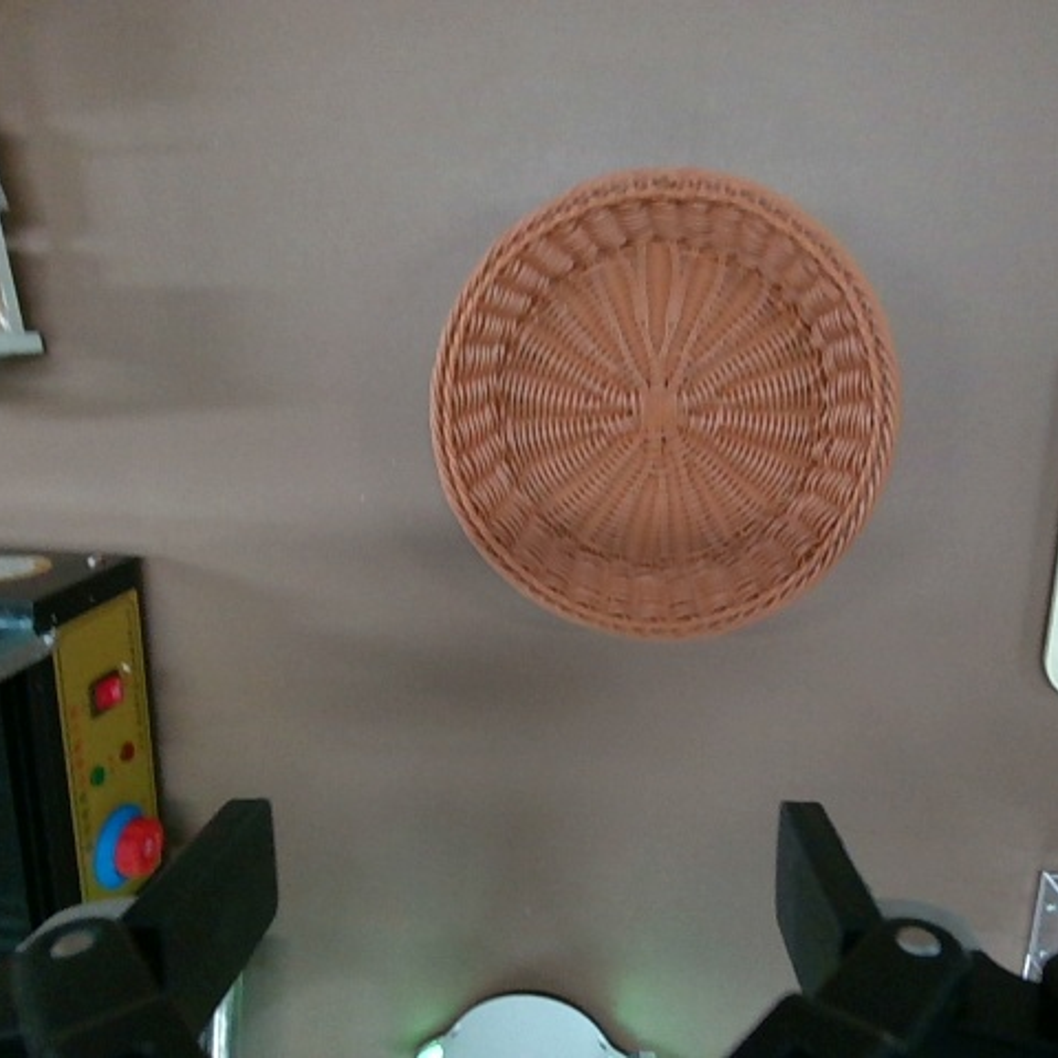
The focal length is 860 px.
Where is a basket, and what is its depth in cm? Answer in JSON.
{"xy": [666, 402], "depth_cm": 57.5}
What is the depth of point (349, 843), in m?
0.69
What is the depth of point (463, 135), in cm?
55.5
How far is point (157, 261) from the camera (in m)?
0.58
